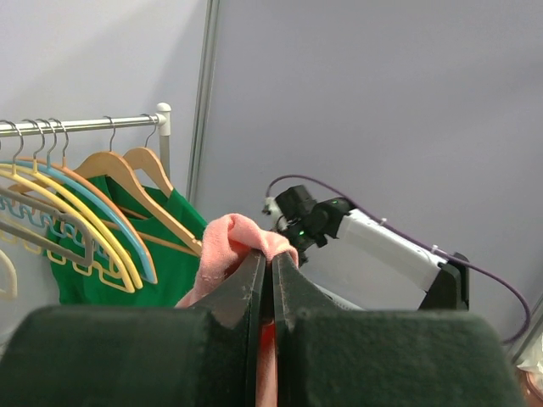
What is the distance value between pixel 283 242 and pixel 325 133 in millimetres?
791

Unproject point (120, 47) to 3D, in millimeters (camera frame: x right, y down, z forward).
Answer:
(-356, -372, 756)

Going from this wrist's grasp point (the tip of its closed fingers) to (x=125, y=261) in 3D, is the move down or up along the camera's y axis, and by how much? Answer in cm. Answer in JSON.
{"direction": "down", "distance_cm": 5.8}

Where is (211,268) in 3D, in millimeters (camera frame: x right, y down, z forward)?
(-23, 22, 123)

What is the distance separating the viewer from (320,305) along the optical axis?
0.08 m

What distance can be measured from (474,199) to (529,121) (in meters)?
0.19

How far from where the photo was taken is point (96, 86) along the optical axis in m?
0.74

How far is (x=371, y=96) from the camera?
0.81m

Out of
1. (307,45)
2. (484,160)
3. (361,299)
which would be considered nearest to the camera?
(484,160)

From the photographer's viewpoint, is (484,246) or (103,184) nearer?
(103,184)

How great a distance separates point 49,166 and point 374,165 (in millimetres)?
700

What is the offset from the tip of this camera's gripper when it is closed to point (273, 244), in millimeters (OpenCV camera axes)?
(4, -4, -19)

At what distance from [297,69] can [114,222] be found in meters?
0.63

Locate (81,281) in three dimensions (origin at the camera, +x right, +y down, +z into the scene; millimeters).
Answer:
(-454, 172, 773)

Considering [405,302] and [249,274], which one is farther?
[405,302]

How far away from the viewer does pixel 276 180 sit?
0.99m

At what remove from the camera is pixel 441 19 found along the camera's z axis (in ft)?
2.29

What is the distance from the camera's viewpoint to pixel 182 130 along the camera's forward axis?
103.1 centimetres

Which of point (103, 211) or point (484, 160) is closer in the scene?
point (103, 211)

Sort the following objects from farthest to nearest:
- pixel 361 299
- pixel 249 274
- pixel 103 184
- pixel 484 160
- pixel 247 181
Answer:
pixel 247 181 → pixel 361 299 → pixel 484 160 → pixel 103 184 → pixel 249 274

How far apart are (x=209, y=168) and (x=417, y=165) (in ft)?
2.13

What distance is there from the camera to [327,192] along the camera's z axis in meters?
0.93

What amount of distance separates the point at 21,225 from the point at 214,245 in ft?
1.80

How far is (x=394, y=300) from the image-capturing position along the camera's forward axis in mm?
917

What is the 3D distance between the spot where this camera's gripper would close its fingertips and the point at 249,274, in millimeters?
46

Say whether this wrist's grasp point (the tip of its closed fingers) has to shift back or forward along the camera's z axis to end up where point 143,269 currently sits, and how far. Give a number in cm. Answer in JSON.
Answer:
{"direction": "forward", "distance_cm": 35.7}

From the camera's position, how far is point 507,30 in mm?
652
